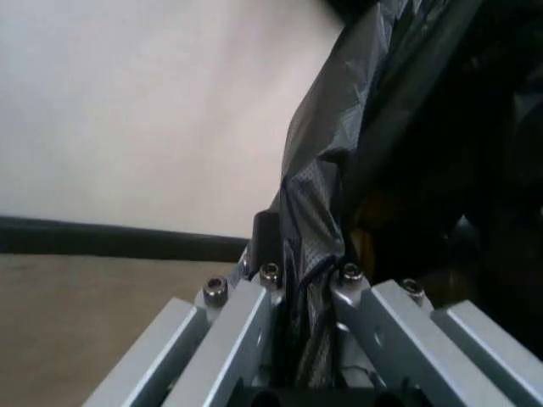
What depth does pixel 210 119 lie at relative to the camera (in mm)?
366

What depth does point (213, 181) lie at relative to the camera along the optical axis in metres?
0.430

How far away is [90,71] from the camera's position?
28.2 centimetres

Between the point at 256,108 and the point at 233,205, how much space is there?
0.148 meters

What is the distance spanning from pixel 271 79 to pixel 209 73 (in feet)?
0.275

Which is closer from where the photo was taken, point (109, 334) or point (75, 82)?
point (75, 82)

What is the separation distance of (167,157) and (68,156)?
0.367ft

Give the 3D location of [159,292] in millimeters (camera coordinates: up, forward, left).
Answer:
(-108, 451, 180)

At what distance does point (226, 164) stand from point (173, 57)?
147 mm

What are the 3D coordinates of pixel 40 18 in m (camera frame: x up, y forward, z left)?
(0.125, 0.244, 0.203)

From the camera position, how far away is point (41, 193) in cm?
33.9

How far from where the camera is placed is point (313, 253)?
9.7 centimetres

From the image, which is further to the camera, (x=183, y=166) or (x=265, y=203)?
(x=265, y=203)

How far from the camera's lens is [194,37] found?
0.300 metres

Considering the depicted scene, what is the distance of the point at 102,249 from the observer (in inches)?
16.46

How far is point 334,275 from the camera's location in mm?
97

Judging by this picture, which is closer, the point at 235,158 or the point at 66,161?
the point at 66,161
